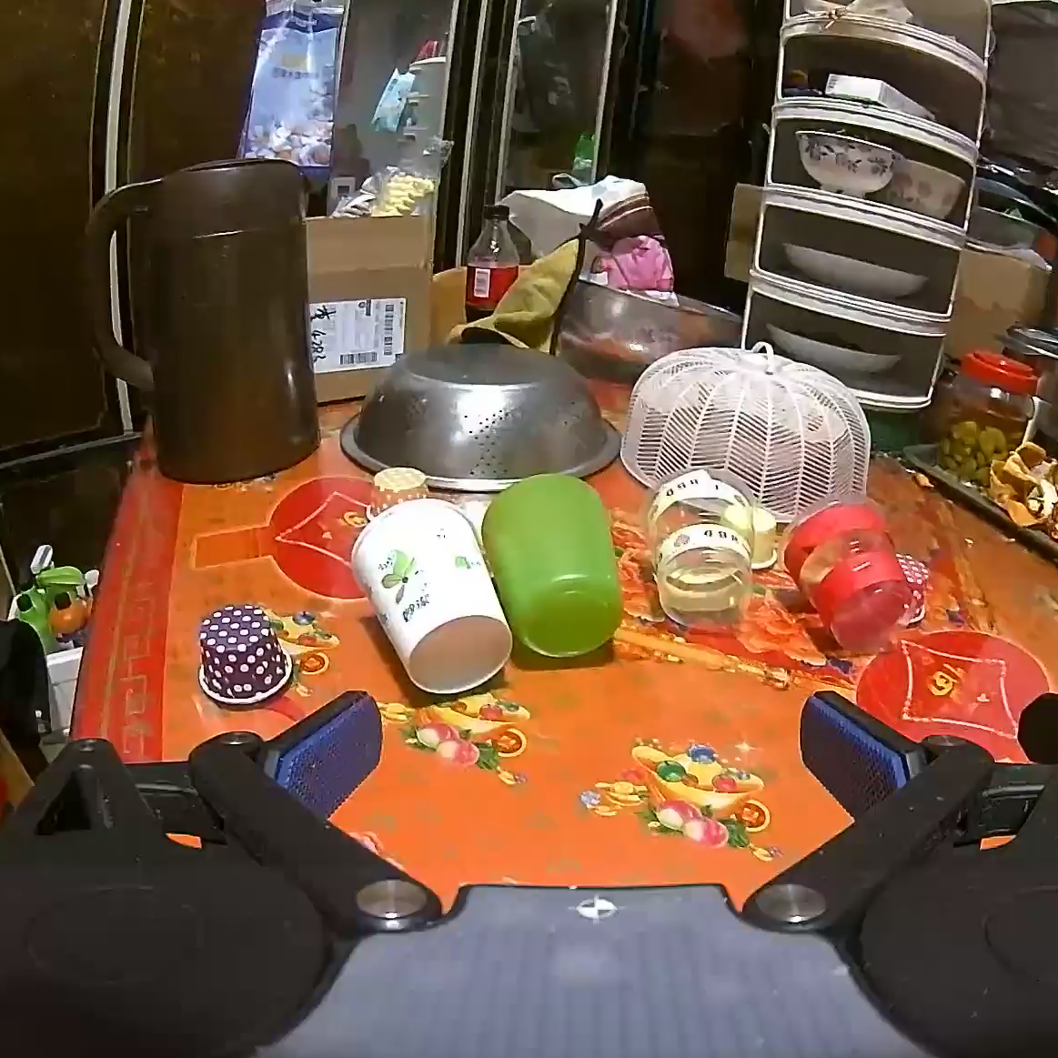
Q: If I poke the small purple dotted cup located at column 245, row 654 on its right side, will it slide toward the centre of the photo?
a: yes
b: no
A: b: no
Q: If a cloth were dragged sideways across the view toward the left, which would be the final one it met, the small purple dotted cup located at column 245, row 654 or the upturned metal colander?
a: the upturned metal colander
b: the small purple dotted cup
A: b: the small purple dotted cup
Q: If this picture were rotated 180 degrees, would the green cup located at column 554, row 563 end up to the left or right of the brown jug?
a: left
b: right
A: a: left
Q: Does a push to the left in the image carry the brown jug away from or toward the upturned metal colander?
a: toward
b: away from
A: b: away from
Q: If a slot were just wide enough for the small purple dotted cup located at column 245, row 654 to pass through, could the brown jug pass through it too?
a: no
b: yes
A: a: no
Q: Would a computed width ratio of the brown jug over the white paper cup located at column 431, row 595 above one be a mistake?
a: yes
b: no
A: b: no
